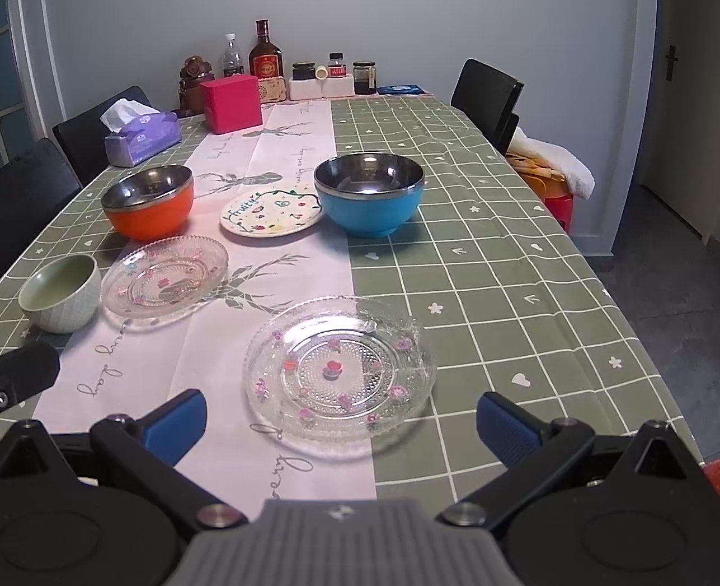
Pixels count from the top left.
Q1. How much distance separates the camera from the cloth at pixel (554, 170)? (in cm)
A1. Roughly 105.3 cm.

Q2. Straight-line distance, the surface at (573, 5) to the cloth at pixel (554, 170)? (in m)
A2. Roughly 0.650 m.

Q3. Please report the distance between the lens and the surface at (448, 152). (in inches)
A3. Roughly 28.0 in.

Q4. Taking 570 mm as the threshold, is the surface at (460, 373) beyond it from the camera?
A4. No.

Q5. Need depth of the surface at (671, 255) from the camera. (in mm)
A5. Roughly 1792 mm.

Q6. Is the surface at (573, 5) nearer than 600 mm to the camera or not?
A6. No.

